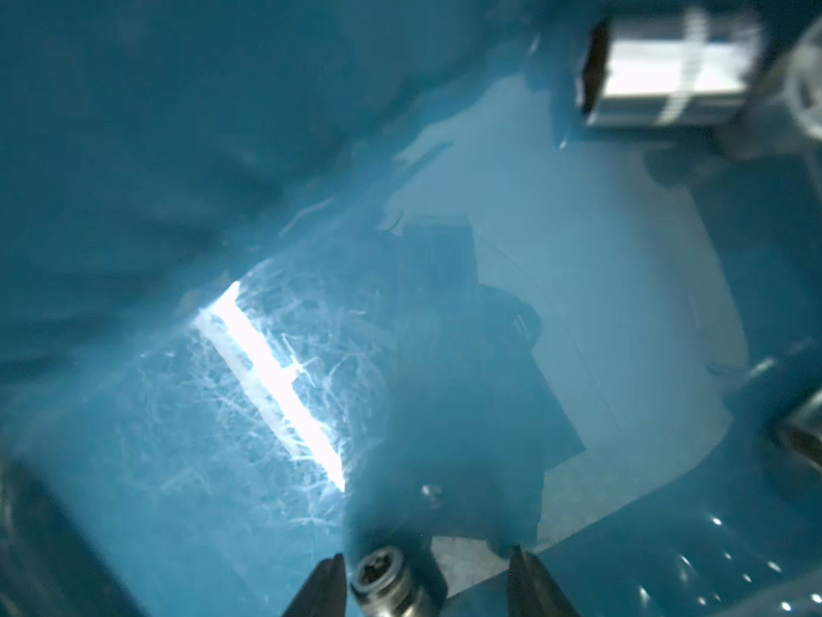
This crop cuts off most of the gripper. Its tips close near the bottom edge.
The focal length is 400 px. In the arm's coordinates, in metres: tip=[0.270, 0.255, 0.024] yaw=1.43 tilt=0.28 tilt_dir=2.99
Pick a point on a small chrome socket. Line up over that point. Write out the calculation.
Small chrome socket: at (398, 613)
Spot straight below the gripper: (424, 549)
Gap right in the picture: about -0.006 m
Gap up in the picture: about -0.008 m
Picture right, in the arm's axes = (cos(yaw), sin(yaw)) = (cos(1.43), sin(1.43)) = (0.140, 0.990)
Picture up, in the arm's axes = (-sin(yaw), cos(yaw)) = (-0.990, 0.140)
Move = gap right * picture right + gap up * picture up = -0.006 * (0.140, 0.990) + (-0.008) * (-0.990, 0.140) = (0.007, -0.007) m
Goal = tip + move = (0.270, 0.255) + (0.007, -0.007) = (0.277, 0.248) m
Distance to move = sqrt(0.007^2 + (-0.007)^2) = 0.010 m
Lined up before moving (within 0.02 m)? 0.010 < 0.02, so yes
